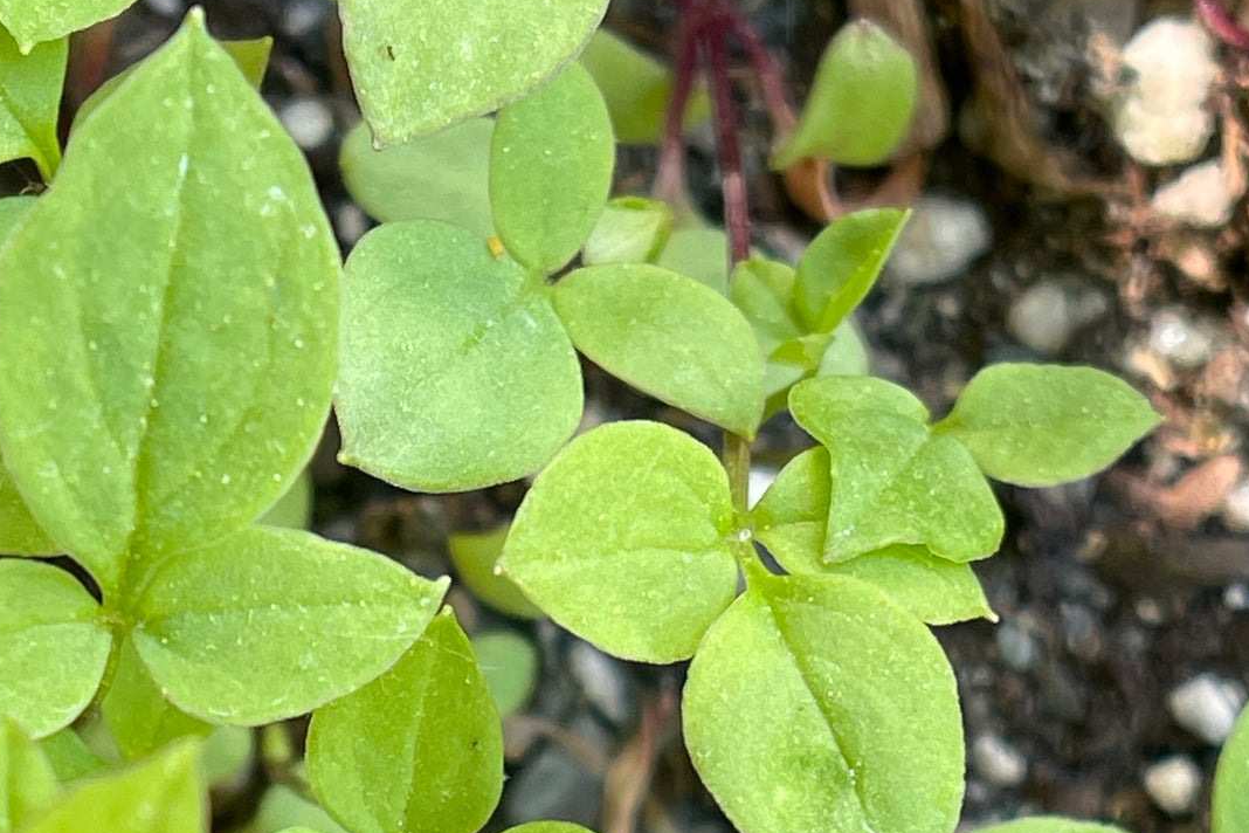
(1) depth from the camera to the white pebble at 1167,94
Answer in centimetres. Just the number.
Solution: 14.1
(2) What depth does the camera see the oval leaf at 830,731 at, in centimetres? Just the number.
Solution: 10.2
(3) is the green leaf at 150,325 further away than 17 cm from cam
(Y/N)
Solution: N
